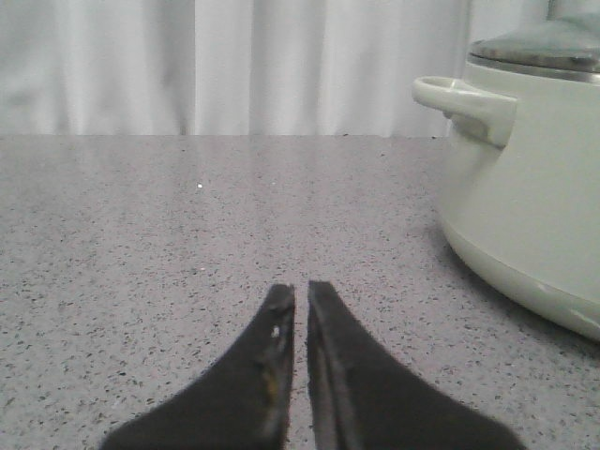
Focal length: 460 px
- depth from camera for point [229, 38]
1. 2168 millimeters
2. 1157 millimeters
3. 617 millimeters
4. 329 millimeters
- 3
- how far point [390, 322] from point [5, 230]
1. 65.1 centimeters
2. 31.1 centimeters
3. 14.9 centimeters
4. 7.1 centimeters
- 2
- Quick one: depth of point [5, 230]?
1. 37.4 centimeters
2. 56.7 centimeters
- 1
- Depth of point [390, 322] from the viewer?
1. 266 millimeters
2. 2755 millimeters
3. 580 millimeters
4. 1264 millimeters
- 1
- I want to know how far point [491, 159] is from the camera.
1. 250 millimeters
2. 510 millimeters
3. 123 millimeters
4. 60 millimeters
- 1
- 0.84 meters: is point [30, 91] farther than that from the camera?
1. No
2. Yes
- 1
